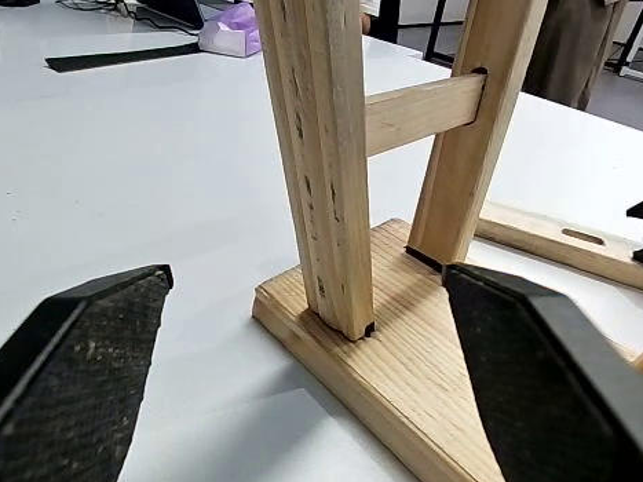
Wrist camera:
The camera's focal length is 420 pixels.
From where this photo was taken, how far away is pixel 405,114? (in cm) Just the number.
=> 18.8
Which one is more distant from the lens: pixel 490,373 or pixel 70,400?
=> pixel 490,373
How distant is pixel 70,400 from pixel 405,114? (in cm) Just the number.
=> 16.8
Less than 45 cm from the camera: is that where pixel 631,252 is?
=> Yes.
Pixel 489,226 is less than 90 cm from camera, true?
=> Yes.
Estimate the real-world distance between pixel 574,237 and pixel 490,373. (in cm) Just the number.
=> 32.5
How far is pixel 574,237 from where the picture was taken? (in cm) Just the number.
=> 35.2
